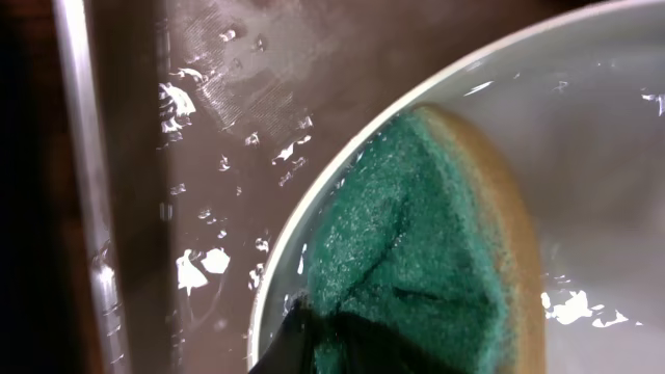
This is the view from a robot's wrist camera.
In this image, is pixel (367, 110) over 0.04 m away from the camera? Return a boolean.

true

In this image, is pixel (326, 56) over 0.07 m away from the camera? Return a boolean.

true

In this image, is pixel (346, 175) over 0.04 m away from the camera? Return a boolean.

true

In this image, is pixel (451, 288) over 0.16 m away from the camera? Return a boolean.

false

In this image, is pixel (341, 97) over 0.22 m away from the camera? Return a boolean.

false

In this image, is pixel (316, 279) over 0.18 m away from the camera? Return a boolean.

false

